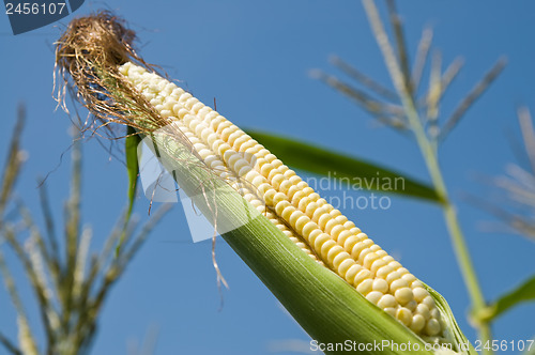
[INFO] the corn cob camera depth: 372 mm.
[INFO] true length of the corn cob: 180 mm.
